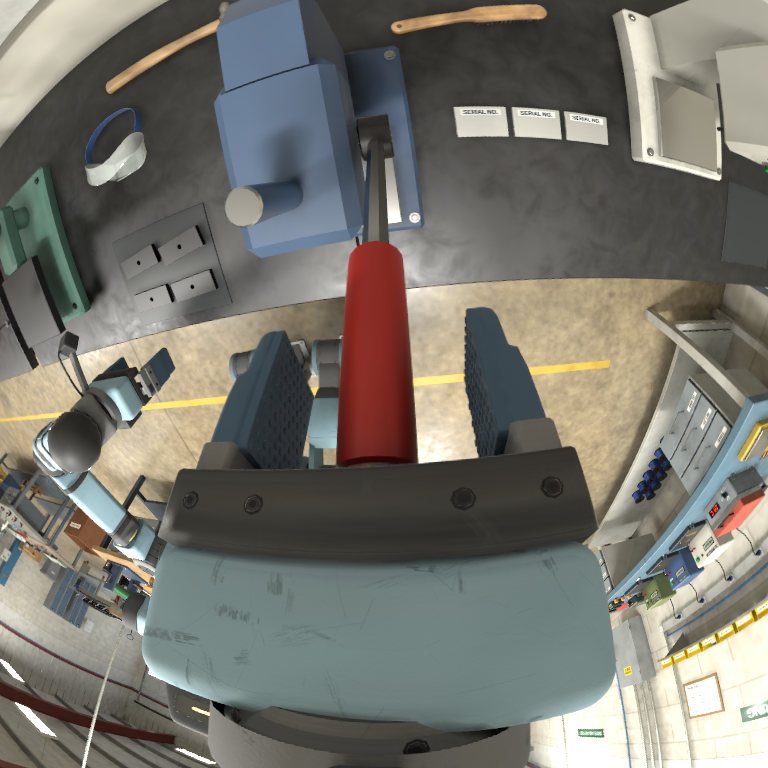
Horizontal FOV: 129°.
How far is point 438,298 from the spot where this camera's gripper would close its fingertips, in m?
1.49

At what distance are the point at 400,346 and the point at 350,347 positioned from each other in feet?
0.06

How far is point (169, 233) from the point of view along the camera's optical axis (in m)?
0.55

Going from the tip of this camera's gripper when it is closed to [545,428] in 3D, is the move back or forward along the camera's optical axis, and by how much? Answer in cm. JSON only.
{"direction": "back", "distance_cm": 5.8}

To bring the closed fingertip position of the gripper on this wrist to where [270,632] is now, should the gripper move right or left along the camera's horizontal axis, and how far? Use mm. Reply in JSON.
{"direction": "left", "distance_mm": 19}

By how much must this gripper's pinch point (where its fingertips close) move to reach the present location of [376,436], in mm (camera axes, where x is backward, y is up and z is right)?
(36, -25, -1)

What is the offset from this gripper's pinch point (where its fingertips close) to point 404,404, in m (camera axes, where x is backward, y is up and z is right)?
(0.026, -0.017, 0.008)

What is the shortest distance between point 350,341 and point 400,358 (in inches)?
0.73

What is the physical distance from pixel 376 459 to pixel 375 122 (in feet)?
0.91

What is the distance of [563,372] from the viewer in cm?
173.8

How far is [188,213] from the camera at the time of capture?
53.1cm

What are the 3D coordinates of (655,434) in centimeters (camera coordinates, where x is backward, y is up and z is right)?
(-172.5, -33.2, 178.5)

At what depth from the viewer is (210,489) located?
0.07 m

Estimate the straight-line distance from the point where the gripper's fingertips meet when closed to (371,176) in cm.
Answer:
13.8

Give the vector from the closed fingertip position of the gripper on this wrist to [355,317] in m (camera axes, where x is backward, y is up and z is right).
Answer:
(0.010, 0.014, -0.009)

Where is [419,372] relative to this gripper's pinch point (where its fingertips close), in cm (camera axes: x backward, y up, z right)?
(-165.7, 5.0, 18.8)

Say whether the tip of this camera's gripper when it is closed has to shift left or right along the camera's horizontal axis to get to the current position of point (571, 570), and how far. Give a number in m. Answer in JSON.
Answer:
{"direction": "right", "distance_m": 0.033}

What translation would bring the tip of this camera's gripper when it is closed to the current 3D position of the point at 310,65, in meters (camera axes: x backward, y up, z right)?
(-0.046, 0.235, -0.055)

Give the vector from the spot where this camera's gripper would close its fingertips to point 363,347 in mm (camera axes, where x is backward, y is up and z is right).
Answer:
(19, 2, -6)

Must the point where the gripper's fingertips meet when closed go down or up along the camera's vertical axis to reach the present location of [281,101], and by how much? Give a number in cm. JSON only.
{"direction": "up", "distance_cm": 21.1}
